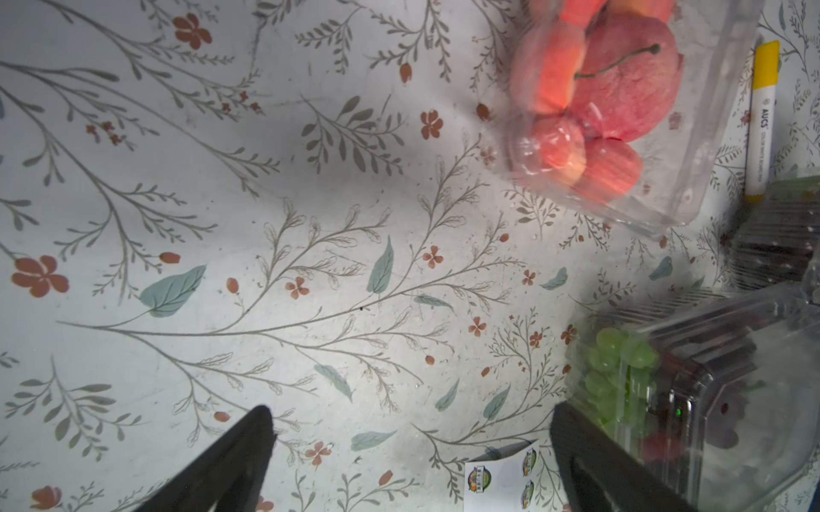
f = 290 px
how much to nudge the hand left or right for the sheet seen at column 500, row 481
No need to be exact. 8 cm to the right
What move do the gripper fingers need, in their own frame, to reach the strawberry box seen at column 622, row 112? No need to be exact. 13 cm to the right, 8 cm up, 13 cm forward
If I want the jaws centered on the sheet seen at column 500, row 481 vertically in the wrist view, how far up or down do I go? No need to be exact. 18 cm down
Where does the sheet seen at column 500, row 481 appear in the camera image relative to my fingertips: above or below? below
